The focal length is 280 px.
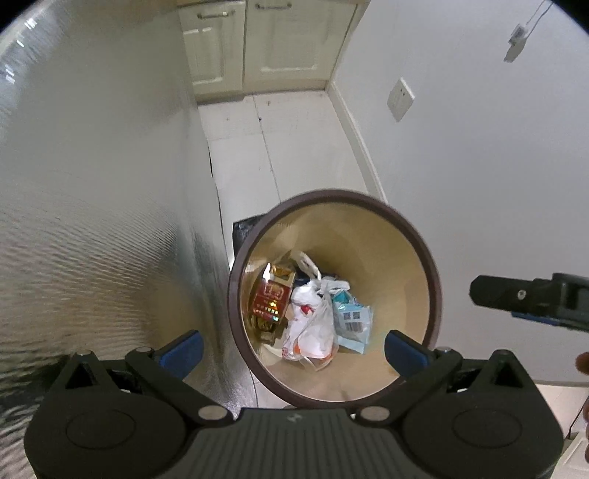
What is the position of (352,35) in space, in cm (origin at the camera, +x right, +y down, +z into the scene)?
(19.6, -79.1, 66.6)

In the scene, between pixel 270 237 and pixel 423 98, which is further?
pixel 423 98

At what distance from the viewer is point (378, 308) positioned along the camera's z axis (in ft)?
1.381

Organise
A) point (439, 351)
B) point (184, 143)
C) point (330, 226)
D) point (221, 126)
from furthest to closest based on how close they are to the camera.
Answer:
point (221, 126) > point (184, 143) > point (330, 226) > point (439, 351)

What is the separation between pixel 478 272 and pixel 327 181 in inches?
22.17

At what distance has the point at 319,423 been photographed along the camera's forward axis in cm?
5.7

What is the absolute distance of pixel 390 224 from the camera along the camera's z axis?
1.050 ft

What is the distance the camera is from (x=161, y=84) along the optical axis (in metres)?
0.284

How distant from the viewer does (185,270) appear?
0.304m

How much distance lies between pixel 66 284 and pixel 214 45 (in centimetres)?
88.0

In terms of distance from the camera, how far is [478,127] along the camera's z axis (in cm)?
40.6

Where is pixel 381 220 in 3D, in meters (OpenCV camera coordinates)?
(0.107, -0.060, 0.325)

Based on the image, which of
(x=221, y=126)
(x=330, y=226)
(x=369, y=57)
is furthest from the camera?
(x=221, y=126)

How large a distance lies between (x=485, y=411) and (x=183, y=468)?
72 mm

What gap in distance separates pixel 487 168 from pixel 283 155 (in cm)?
65.0

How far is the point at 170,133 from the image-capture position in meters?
0.326

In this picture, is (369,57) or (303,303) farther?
(369,57)

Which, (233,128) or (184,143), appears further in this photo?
(233,128)

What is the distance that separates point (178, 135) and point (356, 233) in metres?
0.325

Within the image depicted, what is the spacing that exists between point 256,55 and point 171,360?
96.8 cm

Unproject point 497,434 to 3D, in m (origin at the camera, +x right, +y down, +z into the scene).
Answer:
(0.047, 0.039, 0.042)

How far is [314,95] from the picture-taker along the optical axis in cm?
95.6

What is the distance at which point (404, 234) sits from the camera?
1.045 feet
